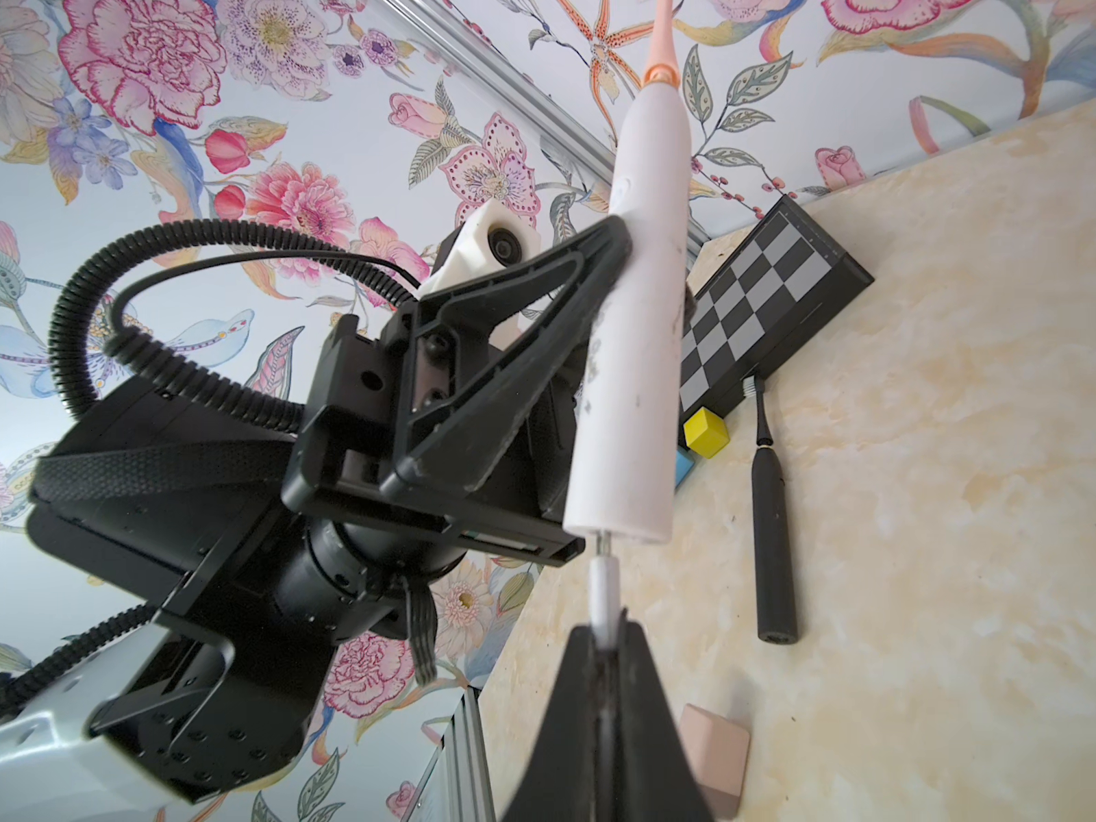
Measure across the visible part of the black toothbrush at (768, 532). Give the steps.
Actual span ≈ 21.1 cm
Opposite edges: (754, 375), (779, 644)
Span in pixels = √((779 - 754)² + (644 - 375)²) = 270 px
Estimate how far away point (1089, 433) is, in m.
0.220
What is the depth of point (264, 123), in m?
0.556
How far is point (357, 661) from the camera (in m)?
0.630
